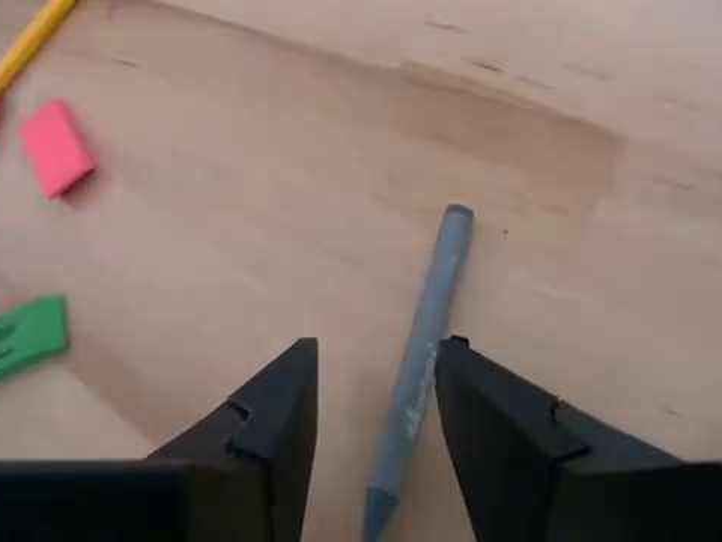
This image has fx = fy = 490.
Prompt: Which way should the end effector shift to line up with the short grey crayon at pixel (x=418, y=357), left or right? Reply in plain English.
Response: Aligning the TCP with the short grey crayon at pixel (x=418, y=357) requires a shift to the right.

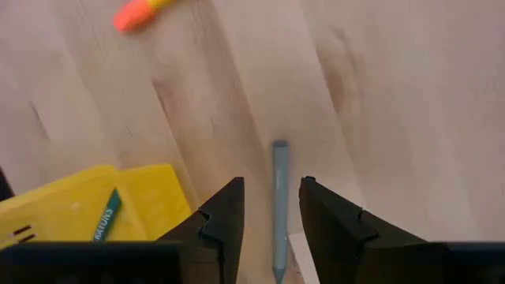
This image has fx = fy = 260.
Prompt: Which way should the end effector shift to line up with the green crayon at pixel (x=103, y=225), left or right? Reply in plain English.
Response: Aligning the TCP with the green crayon at pixel (x=103, y=225) requires a shift to the left.

